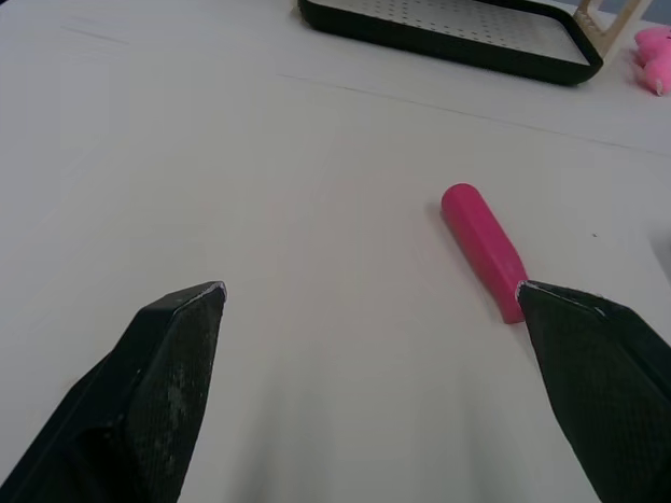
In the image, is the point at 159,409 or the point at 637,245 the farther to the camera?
the point at 637,245

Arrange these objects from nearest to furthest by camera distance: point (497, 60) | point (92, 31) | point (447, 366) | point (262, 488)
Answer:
1. point (262, 488)
2. point (447, 366)
3. point (92, 31)
4. point (497, 60)

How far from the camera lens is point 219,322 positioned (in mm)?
100

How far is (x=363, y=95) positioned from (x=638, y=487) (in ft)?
1.04

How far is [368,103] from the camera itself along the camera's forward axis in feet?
1.07

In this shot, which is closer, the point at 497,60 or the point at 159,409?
the point at 159,409

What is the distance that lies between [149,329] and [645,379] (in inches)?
3.04

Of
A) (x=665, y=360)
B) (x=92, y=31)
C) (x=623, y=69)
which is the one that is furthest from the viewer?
(x=623, y=69)

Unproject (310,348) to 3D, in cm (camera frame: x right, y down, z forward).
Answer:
(-1.0, 4.1, 18.0)

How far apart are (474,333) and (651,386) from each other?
141 mm

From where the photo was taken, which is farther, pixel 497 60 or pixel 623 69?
pixel 623 69

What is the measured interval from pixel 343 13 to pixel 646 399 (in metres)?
0.41

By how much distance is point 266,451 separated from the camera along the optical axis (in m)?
0.15

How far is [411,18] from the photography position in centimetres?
42.1

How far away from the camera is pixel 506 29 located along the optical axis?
0.44 metres

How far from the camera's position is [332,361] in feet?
0.58

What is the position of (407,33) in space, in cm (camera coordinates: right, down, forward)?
(6.7, -20.1, 38.9)

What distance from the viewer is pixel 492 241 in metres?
0.22

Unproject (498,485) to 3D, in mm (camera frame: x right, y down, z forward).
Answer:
(60, 86, 152)

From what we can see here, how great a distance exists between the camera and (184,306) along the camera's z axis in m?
0.08

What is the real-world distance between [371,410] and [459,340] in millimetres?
56

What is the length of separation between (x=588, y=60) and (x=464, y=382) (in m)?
0.41

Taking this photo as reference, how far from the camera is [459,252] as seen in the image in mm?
232
